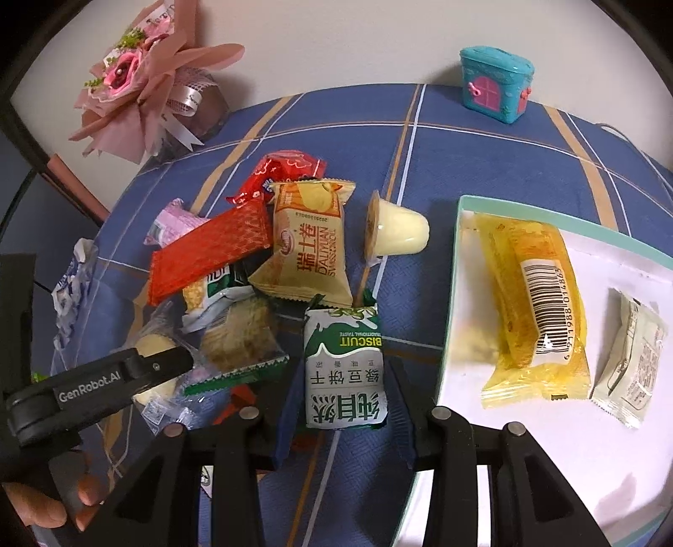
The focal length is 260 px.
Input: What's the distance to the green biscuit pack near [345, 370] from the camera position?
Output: 4.7 inches.
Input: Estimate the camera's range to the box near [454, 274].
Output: 4.9 inches.
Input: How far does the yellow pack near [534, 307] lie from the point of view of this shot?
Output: 3.6 inches.
